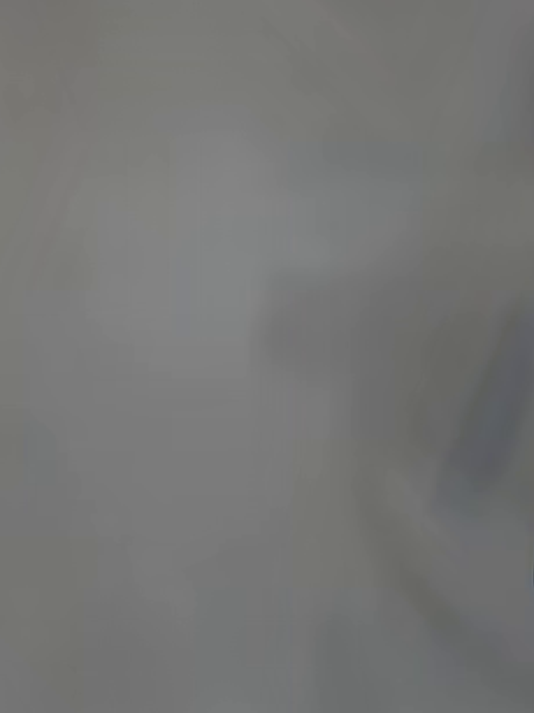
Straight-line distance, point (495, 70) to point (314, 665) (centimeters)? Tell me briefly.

~23.8 cm

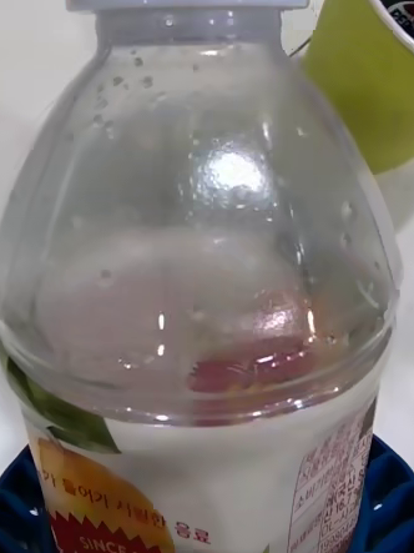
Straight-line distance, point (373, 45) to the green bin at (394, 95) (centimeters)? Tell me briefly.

~4.5 cm

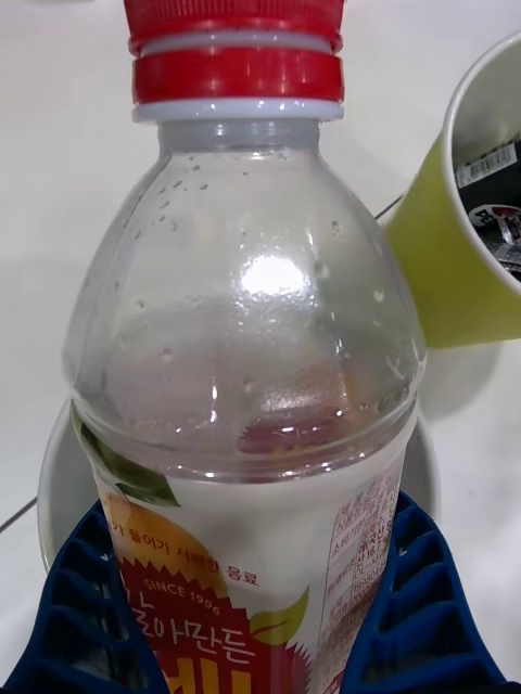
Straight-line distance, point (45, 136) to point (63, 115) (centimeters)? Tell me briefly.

~3.2 cm

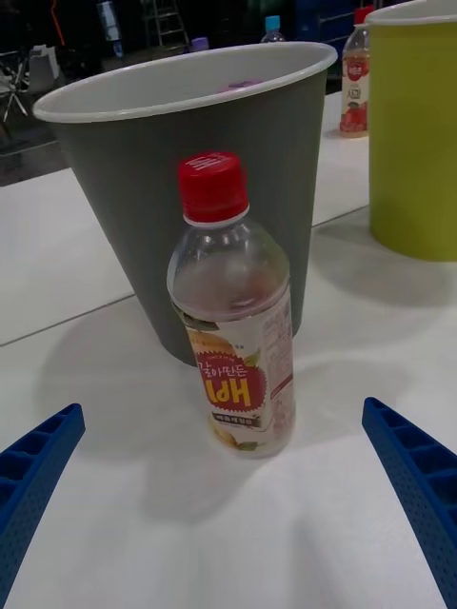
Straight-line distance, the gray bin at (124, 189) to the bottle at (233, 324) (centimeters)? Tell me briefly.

~11.1 cm

